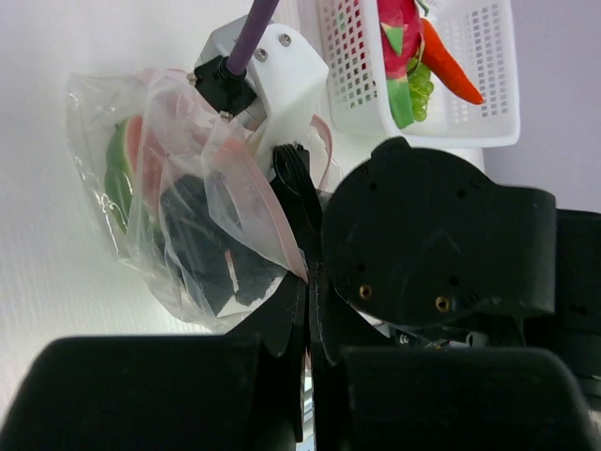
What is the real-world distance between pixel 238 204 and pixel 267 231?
1.9cm

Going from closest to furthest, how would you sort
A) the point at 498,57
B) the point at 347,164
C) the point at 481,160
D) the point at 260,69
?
the point at 260,69
the point at 347,164
the point at 498,57
the point at 481,160

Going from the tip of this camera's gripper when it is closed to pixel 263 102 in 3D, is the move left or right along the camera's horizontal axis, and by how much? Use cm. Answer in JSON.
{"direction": "left", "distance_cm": 1.9}

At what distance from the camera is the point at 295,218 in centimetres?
16.2

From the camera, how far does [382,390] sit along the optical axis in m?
0.031

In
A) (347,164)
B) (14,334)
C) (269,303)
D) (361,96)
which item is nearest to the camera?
(269,303)

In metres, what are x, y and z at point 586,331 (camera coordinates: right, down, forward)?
(0.097, 0.036, 0.125)

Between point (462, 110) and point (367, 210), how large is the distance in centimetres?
56.9

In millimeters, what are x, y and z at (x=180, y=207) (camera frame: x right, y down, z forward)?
(-61, -9, 179)

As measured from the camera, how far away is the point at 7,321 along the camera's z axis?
0.238 m

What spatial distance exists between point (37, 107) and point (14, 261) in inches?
4.18

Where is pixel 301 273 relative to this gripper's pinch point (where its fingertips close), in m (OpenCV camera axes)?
(-0.002, -0.003, -0.021)

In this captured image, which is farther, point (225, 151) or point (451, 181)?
point (225, 151)

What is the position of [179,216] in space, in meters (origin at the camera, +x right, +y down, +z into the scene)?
(-0.062, -0.005, 0.180)

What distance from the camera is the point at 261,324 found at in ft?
0.281

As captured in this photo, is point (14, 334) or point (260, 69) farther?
point (14, 334)

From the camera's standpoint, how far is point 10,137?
0.241m

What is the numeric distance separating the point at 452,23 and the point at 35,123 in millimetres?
599

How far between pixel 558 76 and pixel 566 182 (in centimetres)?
18.6

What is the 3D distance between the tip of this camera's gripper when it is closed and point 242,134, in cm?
6.7

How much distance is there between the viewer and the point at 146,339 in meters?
0.035

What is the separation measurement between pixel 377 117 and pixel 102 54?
0.778ft

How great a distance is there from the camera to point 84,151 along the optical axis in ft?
0.881

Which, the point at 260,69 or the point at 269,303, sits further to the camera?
the point at 260,69

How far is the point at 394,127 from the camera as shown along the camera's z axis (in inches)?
13.68

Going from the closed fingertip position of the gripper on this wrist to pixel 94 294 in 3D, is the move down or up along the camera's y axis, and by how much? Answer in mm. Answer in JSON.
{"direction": "down", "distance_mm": 32}

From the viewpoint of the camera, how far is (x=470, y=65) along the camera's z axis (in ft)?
1.913
